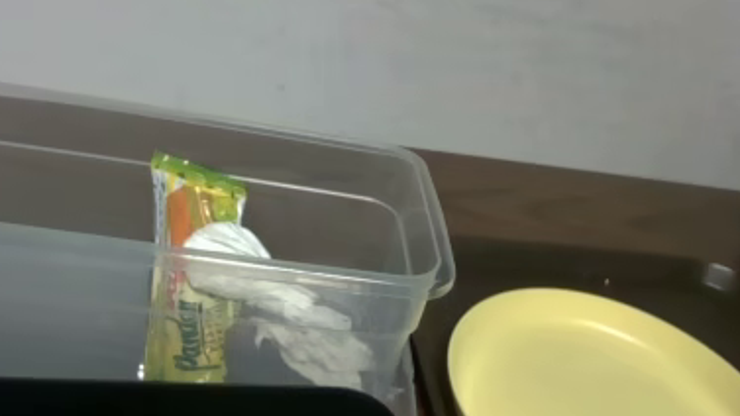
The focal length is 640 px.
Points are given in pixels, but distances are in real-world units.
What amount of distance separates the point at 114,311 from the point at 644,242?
447 millimetres

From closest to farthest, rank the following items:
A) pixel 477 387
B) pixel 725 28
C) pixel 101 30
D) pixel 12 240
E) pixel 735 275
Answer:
pixel 12 240
pixel 477 387
pixel 735 275
pixel 101 30
pixel 725 28

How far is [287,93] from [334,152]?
0.820 ft

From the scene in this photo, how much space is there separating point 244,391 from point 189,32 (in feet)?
1.255

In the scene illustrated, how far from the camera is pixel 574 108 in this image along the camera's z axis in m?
0.630

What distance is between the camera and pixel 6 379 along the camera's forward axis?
240 mm

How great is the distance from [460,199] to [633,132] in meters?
0.221

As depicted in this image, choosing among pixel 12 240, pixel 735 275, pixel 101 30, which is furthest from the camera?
pixel 101 30

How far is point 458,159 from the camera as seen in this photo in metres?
0.623

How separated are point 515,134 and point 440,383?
1.165 feet

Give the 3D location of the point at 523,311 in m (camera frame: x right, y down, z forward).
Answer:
(0.095, 0.065, 0.398)

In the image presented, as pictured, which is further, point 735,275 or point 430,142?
point 430,142

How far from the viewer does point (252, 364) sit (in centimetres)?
27.9

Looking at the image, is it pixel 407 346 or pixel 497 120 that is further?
pixel 497 120

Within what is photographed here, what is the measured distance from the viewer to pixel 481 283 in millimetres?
439

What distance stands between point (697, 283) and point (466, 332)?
24.0 cm

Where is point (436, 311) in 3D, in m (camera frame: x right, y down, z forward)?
(0.042, 0.065, 0.401)

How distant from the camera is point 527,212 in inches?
21.79

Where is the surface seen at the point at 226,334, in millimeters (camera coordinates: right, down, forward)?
(-61, 54, 266)

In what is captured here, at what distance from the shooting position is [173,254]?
0.239 metres

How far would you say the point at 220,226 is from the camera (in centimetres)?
33.7

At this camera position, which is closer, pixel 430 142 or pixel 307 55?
pixel 307 55

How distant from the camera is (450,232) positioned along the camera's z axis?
0.496 meters
